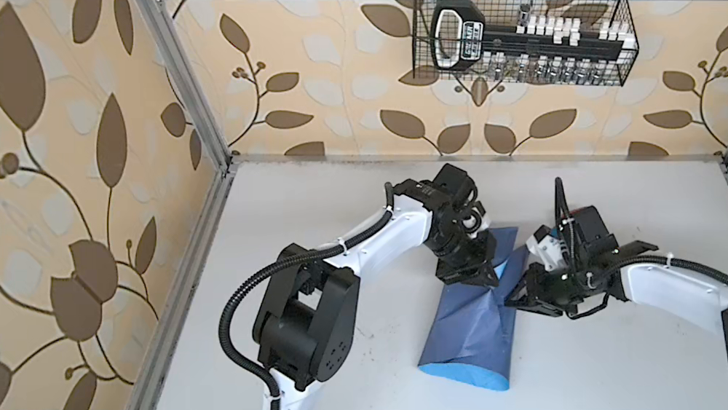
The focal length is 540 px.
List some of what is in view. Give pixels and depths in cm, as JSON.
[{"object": "black socket wrench set", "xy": [539, 49], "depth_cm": 84.7}]
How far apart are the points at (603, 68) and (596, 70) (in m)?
0.012
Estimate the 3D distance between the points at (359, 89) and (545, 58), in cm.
41.4
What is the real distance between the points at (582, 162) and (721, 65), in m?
0.335
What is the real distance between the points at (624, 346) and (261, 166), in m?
0.851
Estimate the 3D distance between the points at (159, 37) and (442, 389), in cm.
81.3
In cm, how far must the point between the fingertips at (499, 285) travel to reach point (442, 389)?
19.6
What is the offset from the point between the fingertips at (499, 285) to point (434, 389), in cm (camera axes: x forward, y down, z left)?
-3.3, 16.7, 11.0
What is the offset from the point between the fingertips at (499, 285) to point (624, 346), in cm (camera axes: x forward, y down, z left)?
-0.4, 10.4, -21.1
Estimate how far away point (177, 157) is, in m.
1.115
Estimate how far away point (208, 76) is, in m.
1.096
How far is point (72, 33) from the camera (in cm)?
78.5
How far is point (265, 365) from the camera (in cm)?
58.4
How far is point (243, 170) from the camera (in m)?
1.234
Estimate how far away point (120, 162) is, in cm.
90.2
